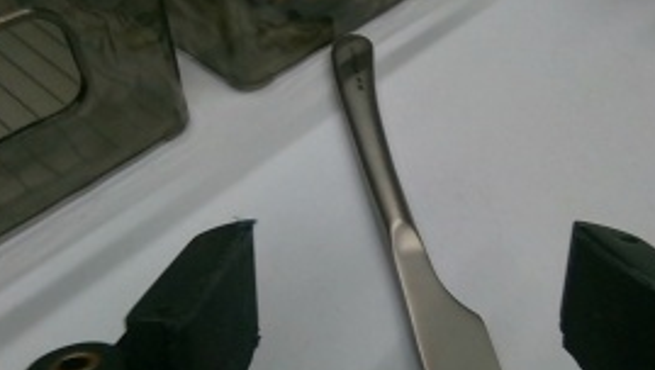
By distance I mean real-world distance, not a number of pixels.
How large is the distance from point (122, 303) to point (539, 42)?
0.691 feet

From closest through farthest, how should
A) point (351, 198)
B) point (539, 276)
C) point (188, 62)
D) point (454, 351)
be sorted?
point (454, 351), point (539, 276), point (351, 198), point (188, 62)

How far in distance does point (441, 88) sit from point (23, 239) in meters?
0.164

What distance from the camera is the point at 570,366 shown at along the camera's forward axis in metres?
0.141

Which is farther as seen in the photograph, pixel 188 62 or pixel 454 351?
pixel 188 62

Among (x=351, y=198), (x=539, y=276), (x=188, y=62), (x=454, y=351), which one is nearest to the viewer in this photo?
(x=454, y=351)

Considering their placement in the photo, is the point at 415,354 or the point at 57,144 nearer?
the point at 415,354

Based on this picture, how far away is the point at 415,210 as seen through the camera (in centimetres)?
17.9

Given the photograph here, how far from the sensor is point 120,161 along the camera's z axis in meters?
0.187

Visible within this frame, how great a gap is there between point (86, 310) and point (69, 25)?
0.259 ft

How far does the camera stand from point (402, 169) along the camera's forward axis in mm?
192

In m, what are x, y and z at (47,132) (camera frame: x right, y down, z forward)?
(-0.081, -0.015, 0.161)

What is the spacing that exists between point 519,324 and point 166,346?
0.382ft

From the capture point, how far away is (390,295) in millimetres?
157

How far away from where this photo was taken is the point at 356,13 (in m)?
0.240

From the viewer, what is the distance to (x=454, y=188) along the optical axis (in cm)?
18.6

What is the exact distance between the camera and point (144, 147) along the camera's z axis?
0.628 ft

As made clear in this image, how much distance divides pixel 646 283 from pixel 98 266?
0.149 meters

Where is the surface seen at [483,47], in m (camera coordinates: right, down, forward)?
(0.072, -0.063, 0.244)

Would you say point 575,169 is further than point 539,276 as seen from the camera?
Yes

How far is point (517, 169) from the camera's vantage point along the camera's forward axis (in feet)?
0.632

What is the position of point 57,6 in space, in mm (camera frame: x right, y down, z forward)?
(-69, -46, 144)

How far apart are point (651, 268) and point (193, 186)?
14.8 centimetres
